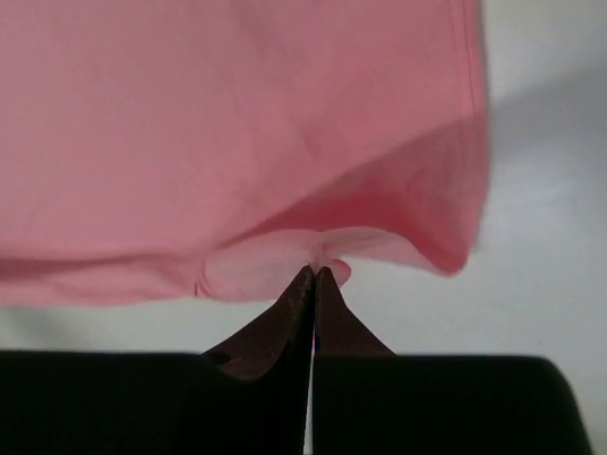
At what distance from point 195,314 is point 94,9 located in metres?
0.235

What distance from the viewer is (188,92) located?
0.253 m

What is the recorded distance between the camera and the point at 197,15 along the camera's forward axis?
0.736 ft

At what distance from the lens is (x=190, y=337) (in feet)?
1.342

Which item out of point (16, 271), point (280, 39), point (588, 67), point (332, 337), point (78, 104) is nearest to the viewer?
point (332, 337)

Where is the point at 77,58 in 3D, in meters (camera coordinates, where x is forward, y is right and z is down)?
(0.282, -0.140, -0.105)

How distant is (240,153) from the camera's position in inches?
10.17

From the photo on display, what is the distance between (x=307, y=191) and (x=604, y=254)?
150 millimetres

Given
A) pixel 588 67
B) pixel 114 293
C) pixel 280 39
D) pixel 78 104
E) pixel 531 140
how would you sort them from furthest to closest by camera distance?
pixel 114 293 > pixel 78 104 > pixel 280 39 > pixel 531 140 > pixel 588 67

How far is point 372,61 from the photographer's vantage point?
0.194 m

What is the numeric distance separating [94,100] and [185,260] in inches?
4.97

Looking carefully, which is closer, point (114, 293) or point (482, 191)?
point (482, 191)

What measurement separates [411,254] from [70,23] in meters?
0.242

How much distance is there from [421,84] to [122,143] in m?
0.205

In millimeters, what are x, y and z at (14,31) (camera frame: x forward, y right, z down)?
(298, -188, -128)

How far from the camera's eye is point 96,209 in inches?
14.22

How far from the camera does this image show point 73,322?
516 mm

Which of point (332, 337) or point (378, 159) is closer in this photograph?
point (332, 337)

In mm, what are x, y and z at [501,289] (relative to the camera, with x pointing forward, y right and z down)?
(229, 105, 33)

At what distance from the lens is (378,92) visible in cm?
20.0

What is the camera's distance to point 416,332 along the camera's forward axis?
0.897 ft

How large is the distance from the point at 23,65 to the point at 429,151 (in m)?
0.283

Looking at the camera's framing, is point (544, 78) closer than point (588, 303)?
Yes
